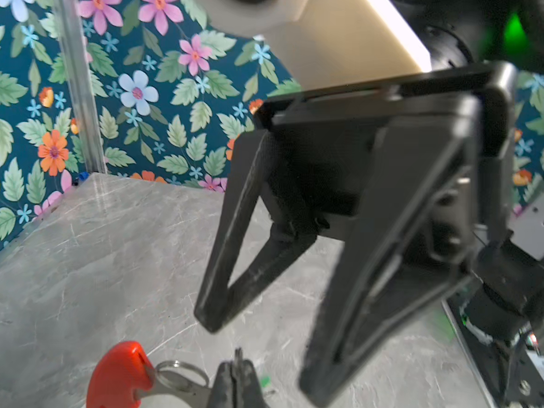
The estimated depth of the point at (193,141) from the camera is 70 centimeters.
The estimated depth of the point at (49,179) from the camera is 58 centimeters.
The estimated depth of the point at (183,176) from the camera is 74 centimeters.
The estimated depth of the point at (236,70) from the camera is 62 centimeters.
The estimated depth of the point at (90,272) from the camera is 47 centimeters.
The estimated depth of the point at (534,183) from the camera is 71 centimeters.
